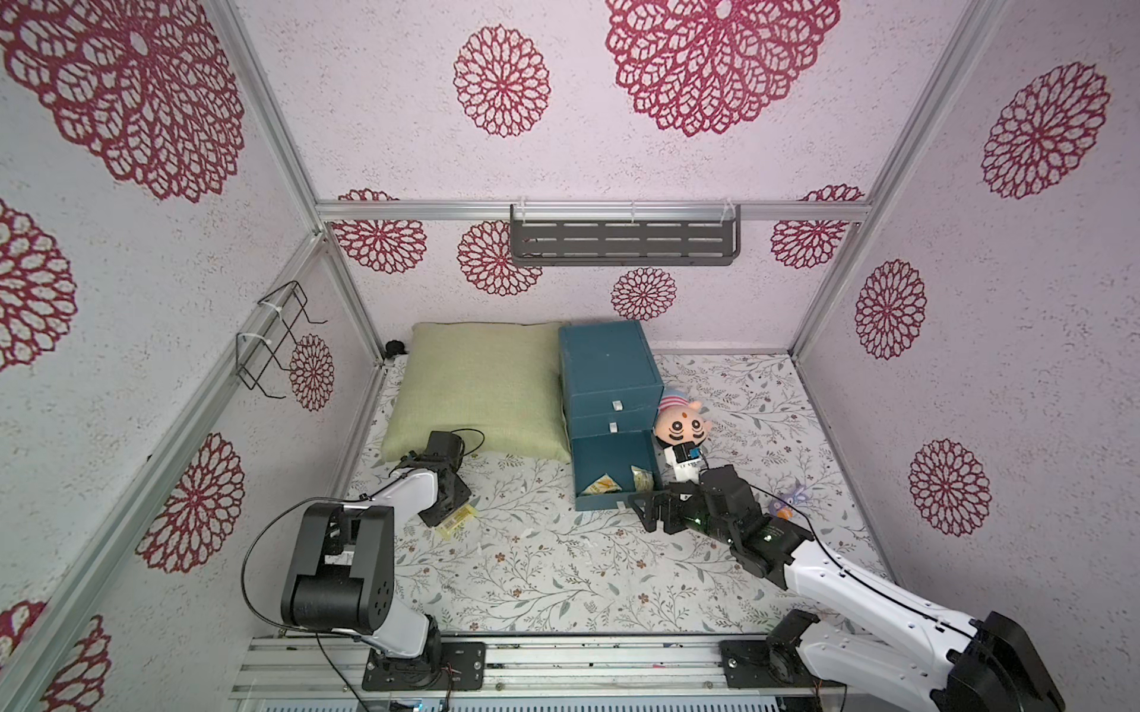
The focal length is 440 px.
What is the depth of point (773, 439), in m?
1.059
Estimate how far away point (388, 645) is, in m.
0.566
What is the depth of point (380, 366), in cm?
125.5
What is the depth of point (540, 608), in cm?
82.2
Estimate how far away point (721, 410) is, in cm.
112.1
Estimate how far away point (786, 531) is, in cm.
60.2
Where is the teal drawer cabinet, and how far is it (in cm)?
(611, 376), 89.4 cm
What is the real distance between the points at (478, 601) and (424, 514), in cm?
19.2
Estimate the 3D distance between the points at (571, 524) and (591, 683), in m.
0.283
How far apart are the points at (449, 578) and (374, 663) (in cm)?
17.6
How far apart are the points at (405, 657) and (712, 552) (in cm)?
58.4
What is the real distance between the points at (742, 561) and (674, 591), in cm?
26.7
